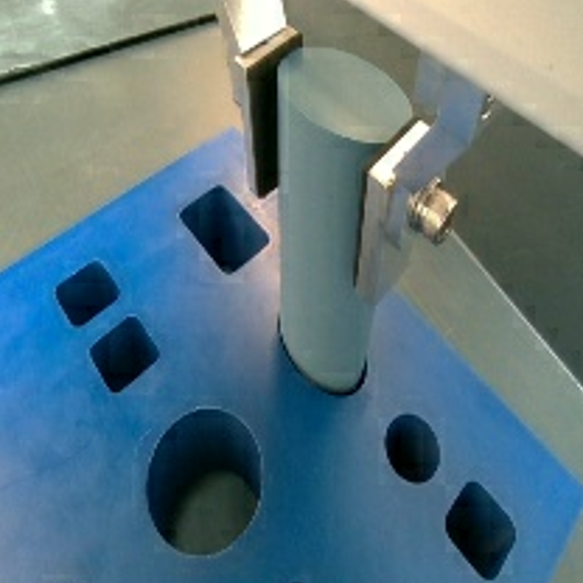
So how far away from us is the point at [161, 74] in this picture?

Around 37.5 centimeters

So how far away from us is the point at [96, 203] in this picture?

Around 29.9 centimeters

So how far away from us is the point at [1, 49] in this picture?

Around 35.2 centimeters

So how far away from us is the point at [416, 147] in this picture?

Around 10.9 centimeters

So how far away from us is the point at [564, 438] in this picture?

Around 23.5 centimeters

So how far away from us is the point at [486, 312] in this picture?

Around 27.3 centimeters

